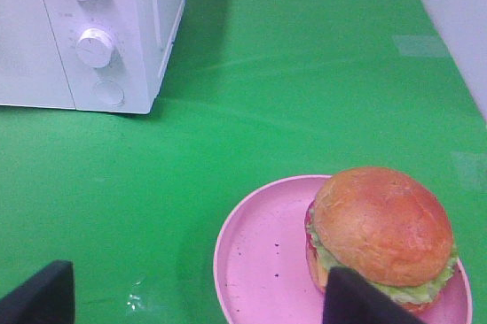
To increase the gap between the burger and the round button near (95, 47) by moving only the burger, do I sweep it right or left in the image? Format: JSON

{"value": "right"}

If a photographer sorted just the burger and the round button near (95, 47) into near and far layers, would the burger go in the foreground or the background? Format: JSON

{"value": "the foreground"}

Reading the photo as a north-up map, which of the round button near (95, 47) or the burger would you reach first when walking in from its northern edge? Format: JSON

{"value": "the round button"}

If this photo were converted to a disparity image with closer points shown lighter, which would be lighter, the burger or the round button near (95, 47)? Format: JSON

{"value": "the burger"}

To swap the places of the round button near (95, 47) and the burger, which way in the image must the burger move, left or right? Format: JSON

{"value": "left"}

